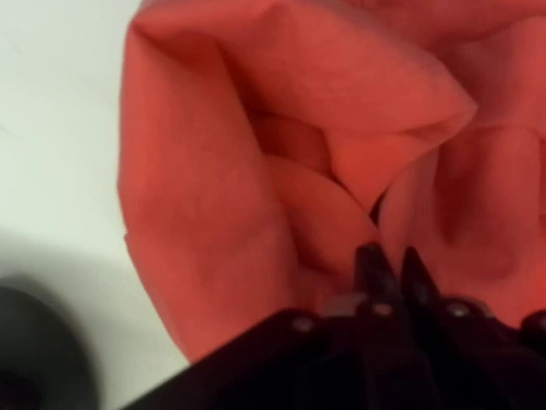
- How much distance separates the camera from the shirt at (204, 236)? (in cm) No need to be exact.
= 16
- Camera-to-point at (76, 24) range? (in cm) No need to be exact.
= 26
- How far into the scene is the point at (149, 154), counting from the camera? (in cm) No need to be exact.
= 15
- As seen in the photo, which lies farther from the camera: the point at (537, 73) or the point at (404, 328)?
= point at (537, 73)
